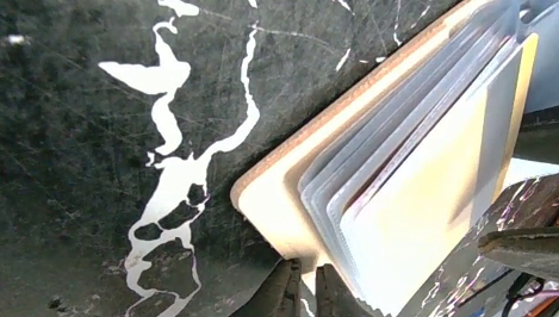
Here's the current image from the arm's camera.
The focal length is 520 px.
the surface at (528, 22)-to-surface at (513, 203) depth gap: 146 millimeters
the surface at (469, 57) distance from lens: 109 millimeters
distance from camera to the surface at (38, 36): 64 millimeters
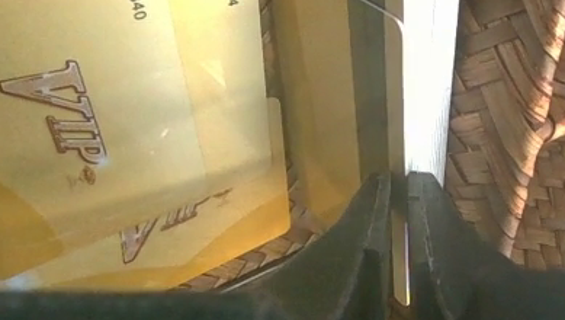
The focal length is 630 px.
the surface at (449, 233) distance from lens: 100 millimeters
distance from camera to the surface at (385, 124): 142 millimeters
